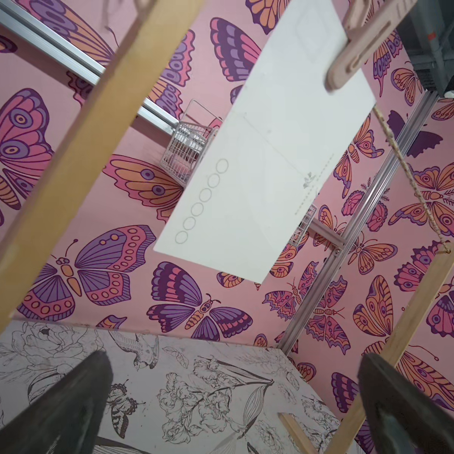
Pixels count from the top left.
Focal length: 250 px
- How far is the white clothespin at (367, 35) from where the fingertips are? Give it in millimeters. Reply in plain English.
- Approximately 168 millimetres.
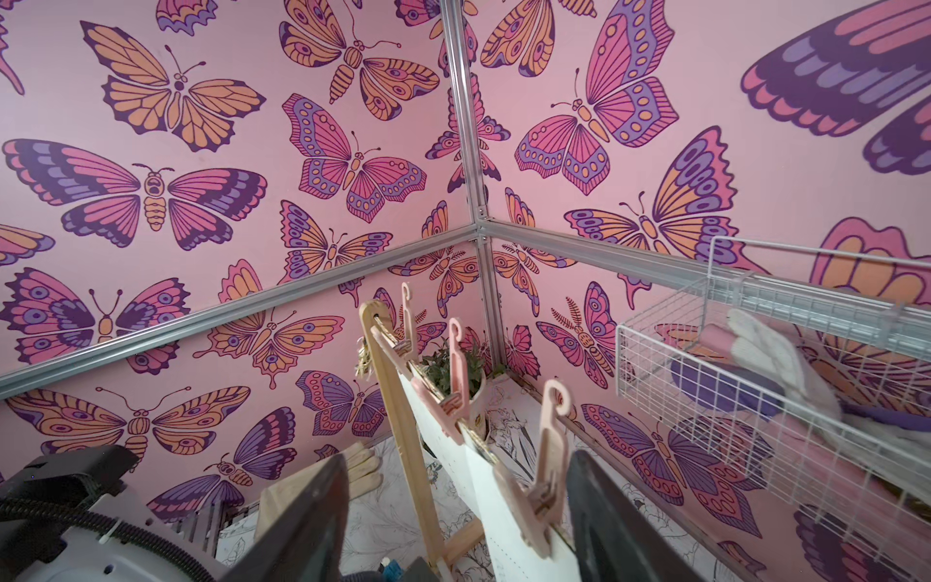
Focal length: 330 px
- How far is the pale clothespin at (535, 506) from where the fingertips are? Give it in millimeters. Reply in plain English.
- Approximately 65 millimetres.
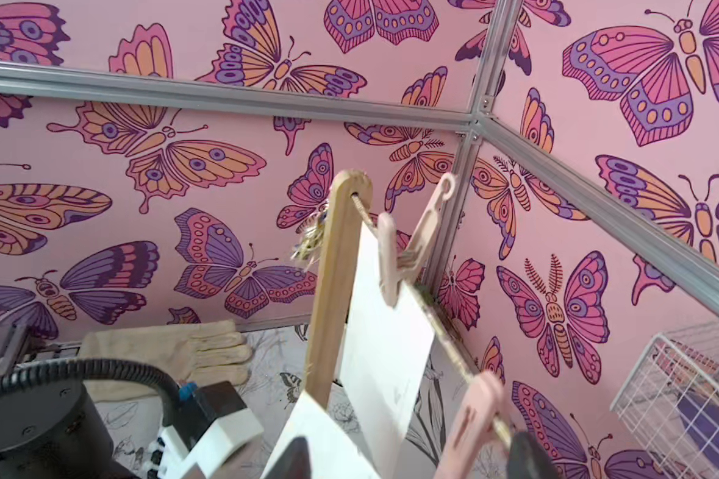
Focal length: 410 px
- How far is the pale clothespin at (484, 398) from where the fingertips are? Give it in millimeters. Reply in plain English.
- Approximately 73 millimetres.
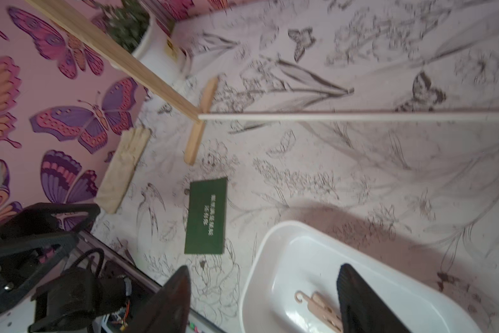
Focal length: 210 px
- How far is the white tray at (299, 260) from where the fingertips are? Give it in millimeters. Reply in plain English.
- Approximately 268 millimetres.
